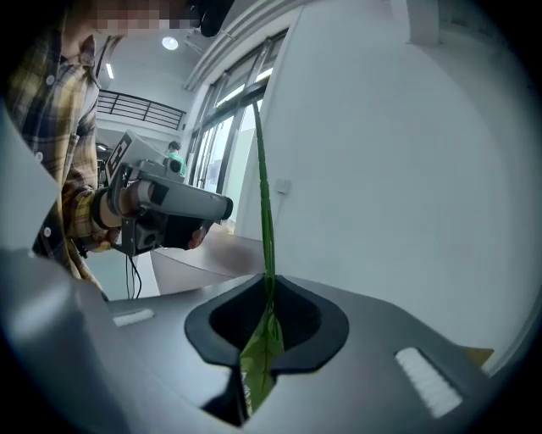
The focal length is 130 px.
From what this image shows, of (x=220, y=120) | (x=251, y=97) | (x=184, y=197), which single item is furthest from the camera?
(x=220, y=120)

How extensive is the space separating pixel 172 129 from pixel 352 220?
18.629 ft

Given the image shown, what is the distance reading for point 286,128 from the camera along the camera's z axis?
74.4cm

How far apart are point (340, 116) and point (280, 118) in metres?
0.41

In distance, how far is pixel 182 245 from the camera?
0.490ft

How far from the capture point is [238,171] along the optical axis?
1655mm

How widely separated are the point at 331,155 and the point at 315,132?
0.18 metres

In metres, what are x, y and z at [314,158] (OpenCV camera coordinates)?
(0.234, -0.281, 0.628)

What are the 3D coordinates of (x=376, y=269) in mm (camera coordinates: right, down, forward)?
(451, 247, 423)

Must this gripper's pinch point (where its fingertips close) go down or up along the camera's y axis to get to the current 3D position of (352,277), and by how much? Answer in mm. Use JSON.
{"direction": "down", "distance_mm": 249}

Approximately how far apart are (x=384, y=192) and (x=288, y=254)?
565 millimetres

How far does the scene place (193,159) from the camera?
2833 mm

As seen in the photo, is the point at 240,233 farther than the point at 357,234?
Yes

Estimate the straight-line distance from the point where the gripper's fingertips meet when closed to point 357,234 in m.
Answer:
0.54

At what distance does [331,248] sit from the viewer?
0.56 meters

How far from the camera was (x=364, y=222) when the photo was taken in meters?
0.47

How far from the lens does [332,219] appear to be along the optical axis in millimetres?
563

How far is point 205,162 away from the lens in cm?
234.9

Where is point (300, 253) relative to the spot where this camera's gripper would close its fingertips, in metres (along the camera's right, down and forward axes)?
(0.167, 0.177, 0.549)

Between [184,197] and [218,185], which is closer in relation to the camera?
[184,197]

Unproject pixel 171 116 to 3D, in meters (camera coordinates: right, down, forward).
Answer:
(-3.573, -3.413, 3.261)

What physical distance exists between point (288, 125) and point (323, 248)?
77.3 centimetres

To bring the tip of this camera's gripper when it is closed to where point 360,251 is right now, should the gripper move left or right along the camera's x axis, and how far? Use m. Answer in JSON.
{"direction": "right", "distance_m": 0.398}

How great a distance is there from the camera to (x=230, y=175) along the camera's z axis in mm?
1775

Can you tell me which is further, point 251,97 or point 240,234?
point 251,97

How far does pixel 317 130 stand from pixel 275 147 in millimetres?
288

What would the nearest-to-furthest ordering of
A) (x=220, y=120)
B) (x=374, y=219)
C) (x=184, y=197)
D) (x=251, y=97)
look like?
1. (x=184, y=197)
2. (x=374, y=219)
3. (x=251, y=97)
4. (x=220, y=120)
